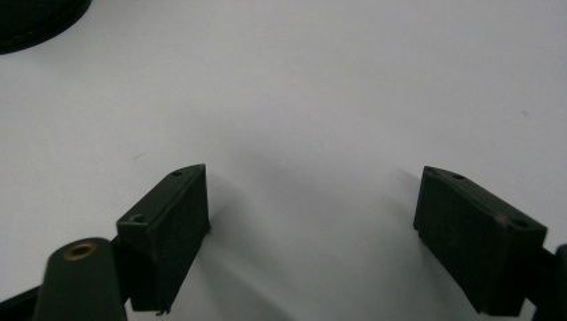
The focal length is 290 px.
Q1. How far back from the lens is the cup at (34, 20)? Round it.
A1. 15 centimeters

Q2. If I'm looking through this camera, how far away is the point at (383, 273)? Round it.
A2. 10 centimeters

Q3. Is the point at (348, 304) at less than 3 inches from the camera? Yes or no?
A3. no

